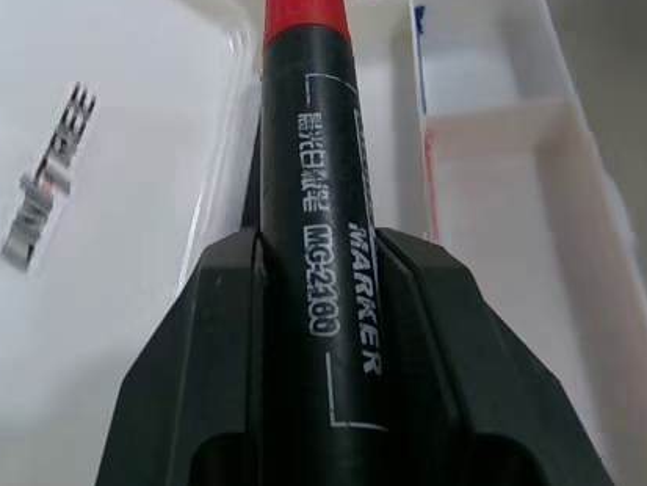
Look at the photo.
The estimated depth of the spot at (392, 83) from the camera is 20.5 centimeters.
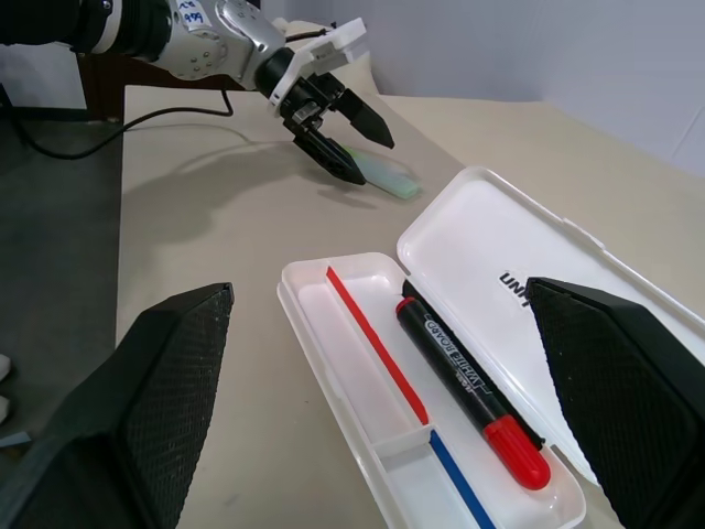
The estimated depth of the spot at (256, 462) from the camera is 21.7 centimeters.
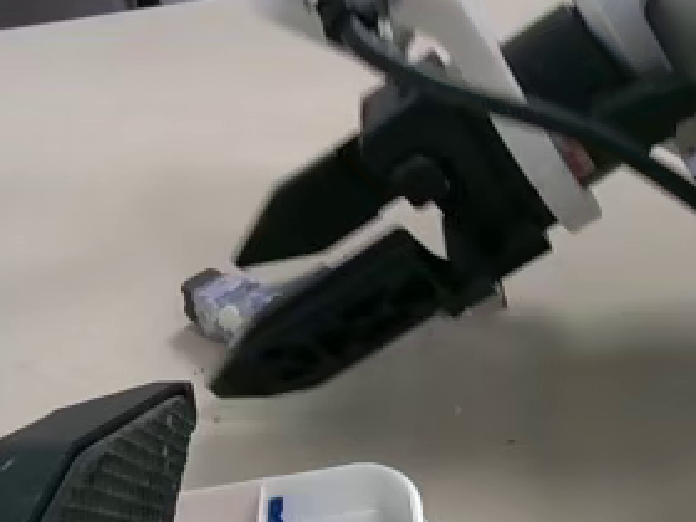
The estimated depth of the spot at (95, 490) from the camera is 7.8 centimeters.
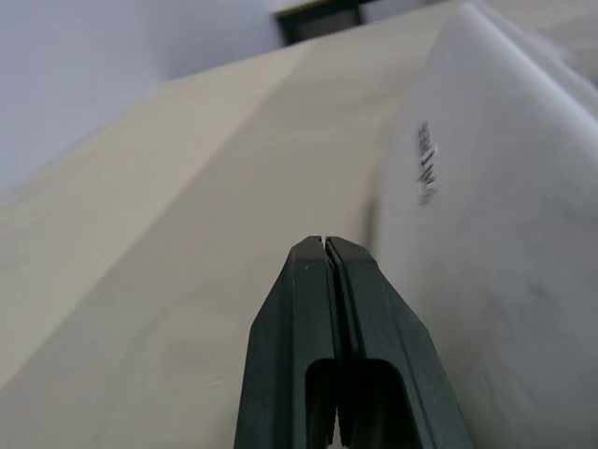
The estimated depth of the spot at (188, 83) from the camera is 79.4 centimeters.
